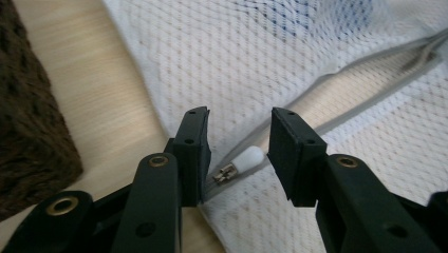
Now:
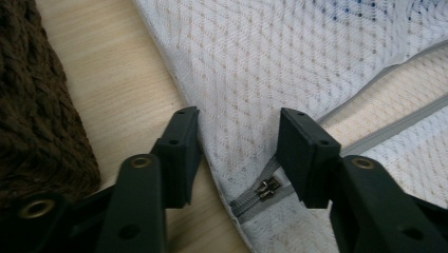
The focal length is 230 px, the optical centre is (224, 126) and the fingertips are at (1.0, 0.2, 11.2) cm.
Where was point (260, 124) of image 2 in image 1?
[223, 122]
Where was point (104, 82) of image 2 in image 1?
[84, 88]
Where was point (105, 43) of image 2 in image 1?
[84, 54]
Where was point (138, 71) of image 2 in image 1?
[116, 78]
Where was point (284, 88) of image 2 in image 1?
[242, 90]
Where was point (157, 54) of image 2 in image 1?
[132, 64]
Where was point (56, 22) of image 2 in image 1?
[38, 34]
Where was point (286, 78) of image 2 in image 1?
[244, 81]
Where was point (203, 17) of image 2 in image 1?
[170, 35]
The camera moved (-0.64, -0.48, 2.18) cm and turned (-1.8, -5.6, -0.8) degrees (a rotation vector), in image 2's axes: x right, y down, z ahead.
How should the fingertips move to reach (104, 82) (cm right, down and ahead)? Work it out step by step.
Match in image 1: (84, 88)
Lens distortion: small
Without the rotation = (84, 88) rotated by (1.8, 5.6, 0.8) degrees = (113, 81)
Parallax in x = 113 - 104 = 9 px, too small to triangulate
Depth by eye ≈ 11.7 cm
Right of the camera = (x - centre x) × depth / focal length = (104 - 224) × 11.7 / 230 = -6.1 cm
Down from the camera = (y - centre y) × depth / focal length = (82 - 126) × 11.7 / 230 = -2.2 cm
Offset = (right, down, depth) - fingertips = (-6.1, -2.2, 11.7) - (1.0, 0.2, 11.2) = (-7.1, -2.4, 0.5) cm
Between the fingers? no
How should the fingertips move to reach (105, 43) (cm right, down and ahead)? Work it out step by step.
Match in image 1: (84, 54)
Lens distortion: small
Without the rotation = (84, 54) rotated by (1.8, 5.6, 0.8) degrees = (113, 48)
Parallax in x = 113 - 105 = 8 px, too small to triangulate
Depth by eye ≈ 12.6 cm
Right of the camera = (x - centre x) × depth / focal length = (105 - 224) × 12.6 / 230 = -6.5 cm
Down from the camera = (y - centre y) × depth / focal length = (43 - 126) × 12.6 / 230 = -4.5 cm
Offset = (right, down, depth) - fingertips = (-6.5, -4.5, 12.6) - (1.0, 0.2, 11.2) = (-7.5, -4.7, 1.4) cm
Between the fingers? no
